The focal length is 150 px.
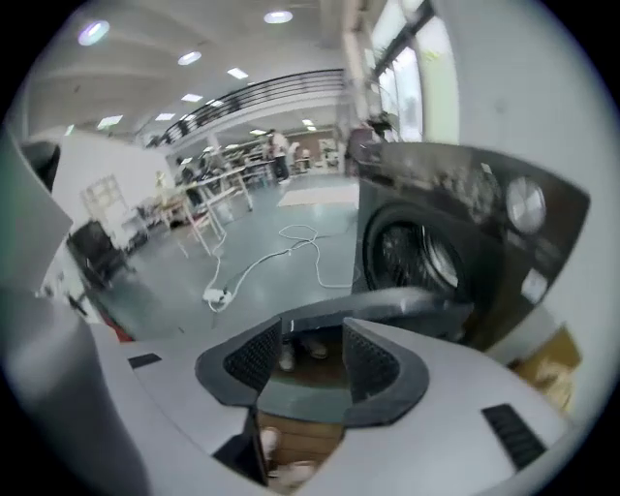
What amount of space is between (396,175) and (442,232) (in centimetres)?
18.8

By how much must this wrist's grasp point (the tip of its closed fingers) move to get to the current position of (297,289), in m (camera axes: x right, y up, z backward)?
(-0.095, -0.253, -0.922)

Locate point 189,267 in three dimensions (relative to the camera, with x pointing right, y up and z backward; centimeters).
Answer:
(-133.8, -23.0, -131.4)

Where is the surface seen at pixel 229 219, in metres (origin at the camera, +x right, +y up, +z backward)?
(-1.462, 0.483, -2.357)

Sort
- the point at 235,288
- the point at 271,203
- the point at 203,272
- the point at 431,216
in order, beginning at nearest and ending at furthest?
the point at 431,216
the point at 235,288
the point at 203,272
the point at 271,203

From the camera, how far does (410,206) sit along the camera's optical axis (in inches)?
12.99

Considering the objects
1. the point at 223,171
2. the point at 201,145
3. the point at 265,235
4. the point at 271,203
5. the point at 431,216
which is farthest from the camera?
the point at 201,145

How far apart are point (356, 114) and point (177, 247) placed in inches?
207.92

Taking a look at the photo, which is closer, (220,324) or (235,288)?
(220,324)

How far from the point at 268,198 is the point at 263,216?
1121 mm

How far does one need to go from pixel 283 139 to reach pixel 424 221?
4610 millimetres

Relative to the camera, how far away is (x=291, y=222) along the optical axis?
6.367 ft

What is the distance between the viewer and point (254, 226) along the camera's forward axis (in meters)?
1.979

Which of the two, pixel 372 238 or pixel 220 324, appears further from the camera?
pixel 220 324

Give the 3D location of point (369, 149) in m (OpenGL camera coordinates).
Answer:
(0.187, 0.317, -0.408)

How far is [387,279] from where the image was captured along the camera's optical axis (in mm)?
584

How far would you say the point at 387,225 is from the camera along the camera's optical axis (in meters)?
0.479

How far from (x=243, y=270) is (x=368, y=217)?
112.3 centimetres

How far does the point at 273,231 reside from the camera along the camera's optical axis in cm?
178.8

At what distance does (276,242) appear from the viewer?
156.0 centimetres

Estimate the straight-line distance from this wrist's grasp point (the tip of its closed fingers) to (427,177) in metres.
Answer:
0.360

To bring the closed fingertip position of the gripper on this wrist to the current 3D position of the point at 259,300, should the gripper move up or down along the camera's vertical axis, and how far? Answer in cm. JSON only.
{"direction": "down", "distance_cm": 32.5}

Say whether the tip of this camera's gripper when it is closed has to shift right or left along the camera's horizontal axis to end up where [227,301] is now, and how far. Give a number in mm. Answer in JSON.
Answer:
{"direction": "left", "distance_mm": 606}

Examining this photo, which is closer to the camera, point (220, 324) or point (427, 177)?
point (427, 177)

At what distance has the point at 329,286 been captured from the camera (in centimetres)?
102.4

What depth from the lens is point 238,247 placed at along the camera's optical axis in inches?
61.14

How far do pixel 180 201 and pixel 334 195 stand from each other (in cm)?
247.5
